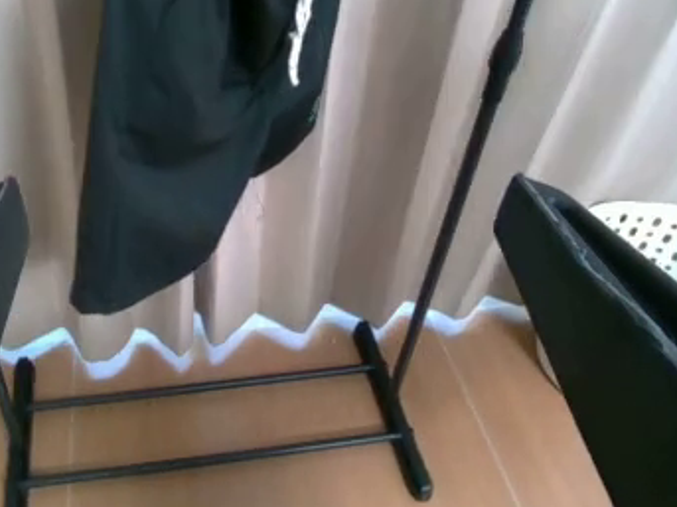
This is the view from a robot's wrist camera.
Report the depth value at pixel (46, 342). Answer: 1305 mm
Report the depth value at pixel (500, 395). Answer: 1490 mm
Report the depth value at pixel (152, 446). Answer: 1251 mm
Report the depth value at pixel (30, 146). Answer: 952 mm
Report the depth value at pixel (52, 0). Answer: 790 mm
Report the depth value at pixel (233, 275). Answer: 1284 mm
